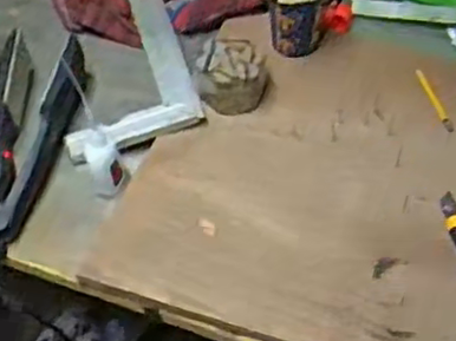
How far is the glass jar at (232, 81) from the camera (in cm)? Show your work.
Edge pixels: (231, 39), (231, 115)
Real size across the line of sight ≈ 8.4 cm
Size in pixels = 115 - 39 = 76 px
Focal length ≈ 740 px
Depth = focal length * real size / size in pixels = 740 * 8.4 / 76 = 81.8 cm
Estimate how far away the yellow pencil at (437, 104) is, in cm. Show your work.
Edge pixels: (417, 69), (452, 132)
Real size across the line of sight ≈ 8.2 cm
Size in pixels = sqrt((452 - 417)^2 + (132 - 69)^2) = 72 px
Depth = focal length * real size / size in pixels = 740 * 8.2 / 72 = 84.3 cm
